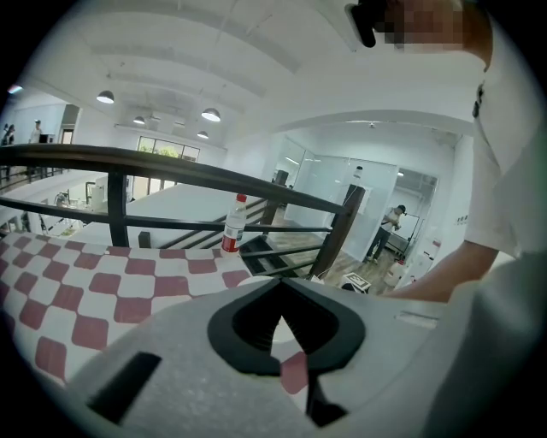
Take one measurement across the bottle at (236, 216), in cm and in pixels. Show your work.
True span ≈ 20.8 cm
Opposite edges: (229, 252), (241, 193)
Span in the image = sqrt((241 - 229)^2 + (252 - 193)^2) = 60 px
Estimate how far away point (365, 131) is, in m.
2.791
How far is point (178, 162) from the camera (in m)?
0.346
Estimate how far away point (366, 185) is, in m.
2.948
